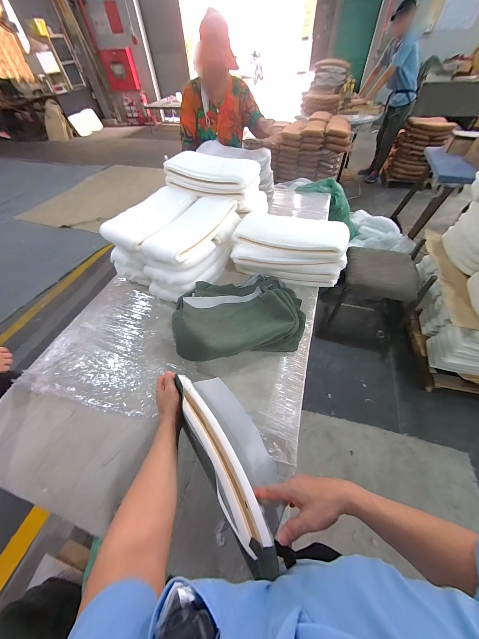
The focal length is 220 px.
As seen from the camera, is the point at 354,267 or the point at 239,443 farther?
the point at 354,267

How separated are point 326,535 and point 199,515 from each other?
0.952 metres

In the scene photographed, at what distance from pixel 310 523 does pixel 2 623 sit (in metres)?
1.050

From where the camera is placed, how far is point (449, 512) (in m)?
1.102

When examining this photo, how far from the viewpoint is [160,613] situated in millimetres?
216

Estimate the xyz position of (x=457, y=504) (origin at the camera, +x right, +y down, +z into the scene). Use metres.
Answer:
(1.094, 0.930, 1.106)

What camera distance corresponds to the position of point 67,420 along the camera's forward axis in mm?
706

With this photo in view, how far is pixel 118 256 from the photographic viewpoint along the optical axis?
3.171 feet

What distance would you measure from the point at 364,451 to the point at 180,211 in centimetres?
160.2

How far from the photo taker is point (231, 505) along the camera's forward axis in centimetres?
40.1

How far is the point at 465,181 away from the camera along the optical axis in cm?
173.8

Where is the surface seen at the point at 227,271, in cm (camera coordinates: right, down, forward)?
(-6.1, -25.2, 115.9)

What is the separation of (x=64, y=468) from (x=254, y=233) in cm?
102.6

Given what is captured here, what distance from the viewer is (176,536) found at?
1.773ft

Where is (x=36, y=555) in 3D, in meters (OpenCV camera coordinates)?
(-0.929, 1.077, 1.007)

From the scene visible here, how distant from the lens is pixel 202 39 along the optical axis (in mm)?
1171

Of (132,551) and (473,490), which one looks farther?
(473,490)

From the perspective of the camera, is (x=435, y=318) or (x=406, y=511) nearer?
(x=406, y=511)

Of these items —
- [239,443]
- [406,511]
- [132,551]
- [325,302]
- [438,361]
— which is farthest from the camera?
[325,302]

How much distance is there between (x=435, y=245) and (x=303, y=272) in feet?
3.895

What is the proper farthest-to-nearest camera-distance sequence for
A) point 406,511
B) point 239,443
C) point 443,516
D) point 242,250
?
point 443,516
point 242,250
point 239,443
point 406,511

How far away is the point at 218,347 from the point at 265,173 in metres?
1.243

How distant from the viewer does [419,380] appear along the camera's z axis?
55.14 inches
